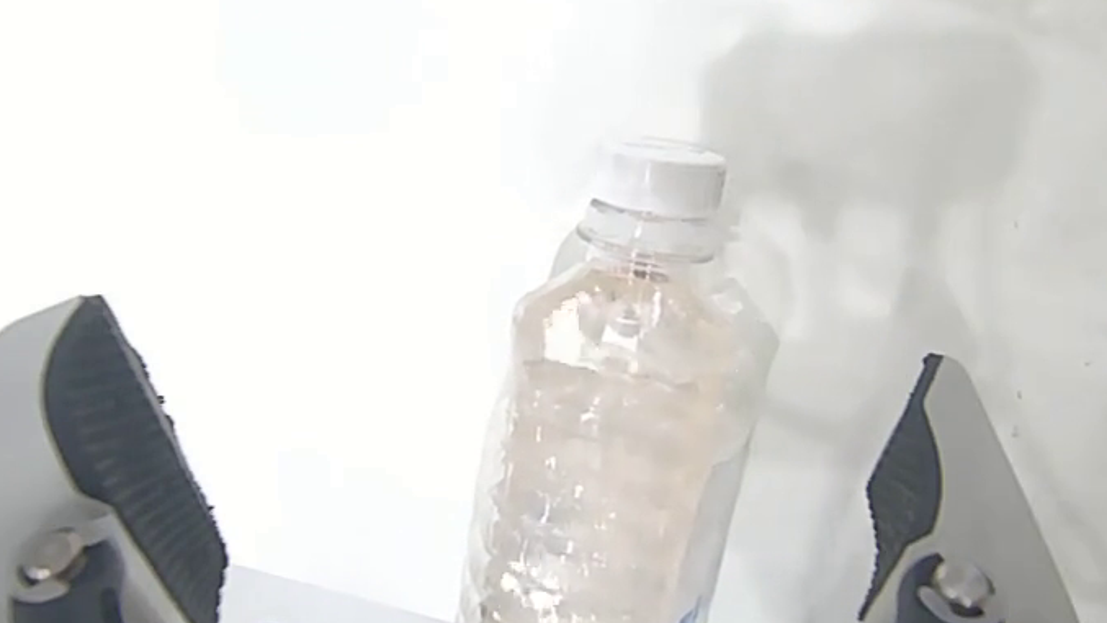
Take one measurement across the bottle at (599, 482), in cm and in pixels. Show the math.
Actual span ≈ 6.4 cm
Edge pixels: (482, 454), (732, 515)
Span in the image = sqrt((732 - 482)^2 + (515 - 454)^2) = 257 px
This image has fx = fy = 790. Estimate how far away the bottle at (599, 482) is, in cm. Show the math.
Distance = focal length * actual span / span in the image = 790 * 6.4 / 257 = 19.7 cm
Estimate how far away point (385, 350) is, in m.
0.243
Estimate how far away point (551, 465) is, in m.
0.186
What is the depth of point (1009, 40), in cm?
17.5
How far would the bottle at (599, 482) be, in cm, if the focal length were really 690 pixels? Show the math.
Distance = focal length * actual span / span in the image = 690 * 6.4 / 257 = 17.2 cm
